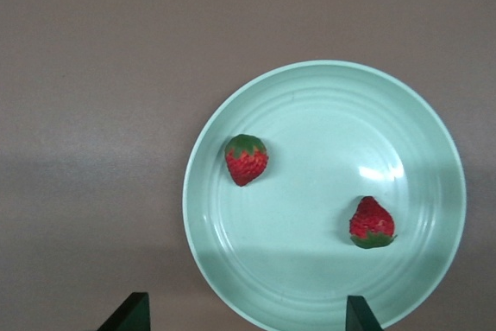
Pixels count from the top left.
Suppose a drawer is sized exactly for the small red strawberry at 246,156. Could the plate at 346,131 go in it?
no
Which of the small red strawberry at 246,156 or the plate at 346,131 would need the larger backdrop to be photographed in full?
the plate
If the image were cropped to keep only x >= width / 2, would the part of the plate at 346,131 be cut out?
no
